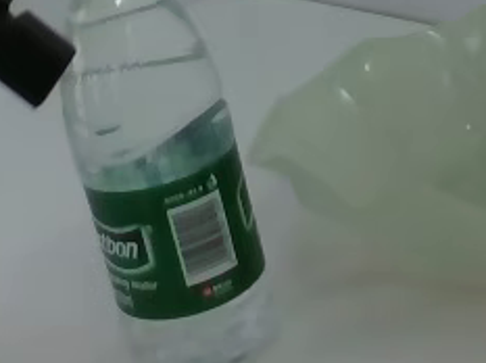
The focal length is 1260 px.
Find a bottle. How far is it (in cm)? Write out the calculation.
Position in the image: (144, 107)
Edge pixels: (77, 162), (229, 118)
Apparent size = √((229 - 77)² + (162 - 118)²) = 158 px
Physical size ≈ 5.7 cm
Depth = focal length · physical size / apparent size = 1260 · 5.7 / 158 = 45.5 cm
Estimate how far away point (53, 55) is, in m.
0.363
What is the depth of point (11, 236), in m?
0.636
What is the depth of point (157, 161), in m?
0.449
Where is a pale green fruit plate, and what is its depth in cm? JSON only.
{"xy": [389, 140], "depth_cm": 59.1}
